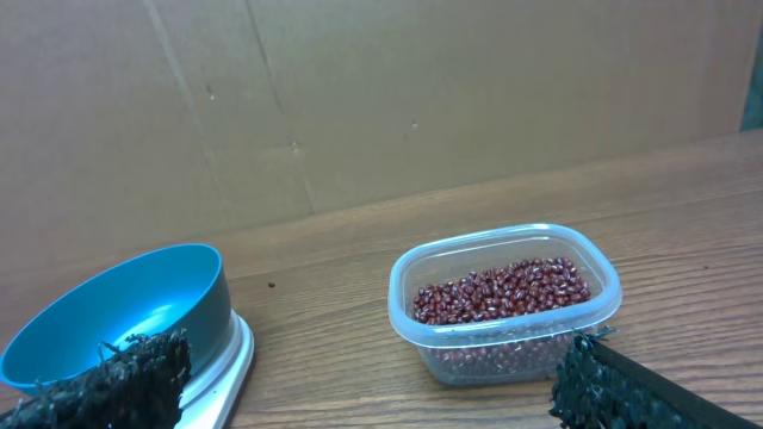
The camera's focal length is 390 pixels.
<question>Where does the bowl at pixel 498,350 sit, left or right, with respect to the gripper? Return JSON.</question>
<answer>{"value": "right"}</answer>
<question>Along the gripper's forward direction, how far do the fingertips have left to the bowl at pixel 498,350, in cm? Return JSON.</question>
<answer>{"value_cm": 12.2}</answer>
